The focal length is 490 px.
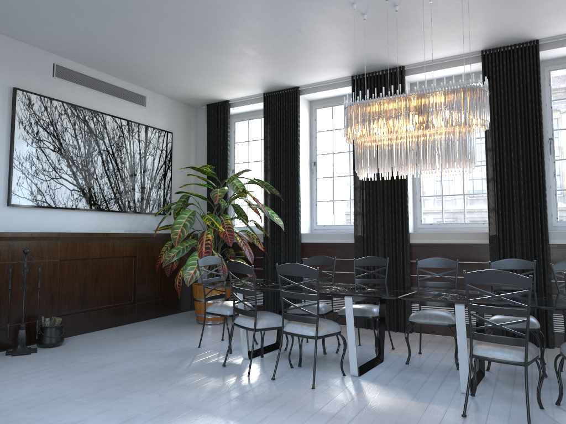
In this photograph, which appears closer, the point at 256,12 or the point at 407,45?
the point at 256,12

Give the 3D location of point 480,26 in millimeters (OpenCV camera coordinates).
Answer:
(2026, -1700, 5022)

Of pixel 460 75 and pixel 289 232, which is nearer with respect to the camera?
pixel 460 75

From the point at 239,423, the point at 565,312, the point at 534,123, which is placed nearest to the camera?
the point at 239,423

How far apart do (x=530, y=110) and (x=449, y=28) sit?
4.23ft

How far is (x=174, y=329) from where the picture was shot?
6.16 m

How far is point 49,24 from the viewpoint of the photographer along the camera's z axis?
4.95m

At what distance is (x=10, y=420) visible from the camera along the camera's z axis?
10.3ft

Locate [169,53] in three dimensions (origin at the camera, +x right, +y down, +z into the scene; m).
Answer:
(-1.33, -1.63, 5.74)

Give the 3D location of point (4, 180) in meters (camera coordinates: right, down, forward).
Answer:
(-2.92, -0.12, 5.14)

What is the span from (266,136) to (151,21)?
2728mm

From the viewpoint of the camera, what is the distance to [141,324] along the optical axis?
6.56 metres

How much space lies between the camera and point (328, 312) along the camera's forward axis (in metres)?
5.03

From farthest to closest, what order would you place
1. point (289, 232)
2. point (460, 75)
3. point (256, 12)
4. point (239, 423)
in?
point (289, 232) → point (460, 75) → point (256, 12) → point (239, 423)

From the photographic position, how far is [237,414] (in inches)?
127

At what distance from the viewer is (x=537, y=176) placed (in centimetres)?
526

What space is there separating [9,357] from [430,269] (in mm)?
4625

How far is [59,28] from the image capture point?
16.5 ft

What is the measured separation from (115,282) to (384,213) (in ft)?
11.9

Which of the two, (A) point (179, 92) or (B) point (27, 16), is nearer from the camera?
(B) point (27, 16)

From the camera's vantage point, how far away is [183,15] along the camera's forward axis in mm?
4744

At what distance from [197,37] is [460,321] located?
383 centimetres

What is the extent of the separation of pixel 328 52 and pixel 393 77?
104 centimetres
